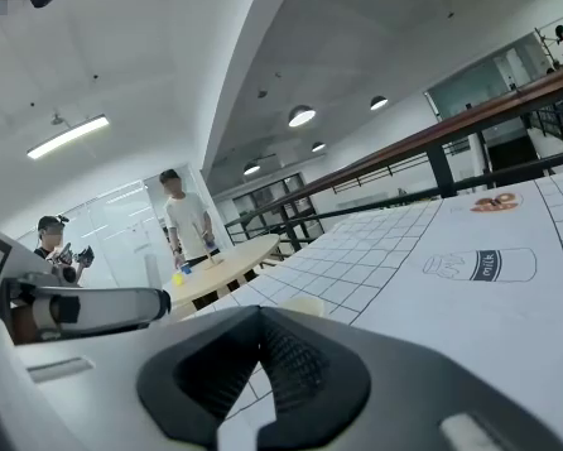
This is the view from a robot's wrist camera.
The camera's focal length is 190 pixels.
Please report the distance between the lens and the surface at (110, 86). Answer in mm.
1681 mm
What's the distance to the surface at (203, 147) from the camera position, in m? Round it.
2.69 m
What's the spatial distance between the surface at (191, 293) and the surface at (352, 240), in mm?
769 mm
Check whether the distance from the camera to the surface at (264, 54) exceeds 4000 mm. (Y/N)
N
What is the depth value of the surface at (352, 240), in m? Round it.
0.62 m
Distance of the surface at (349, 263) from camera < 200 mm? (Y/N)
N
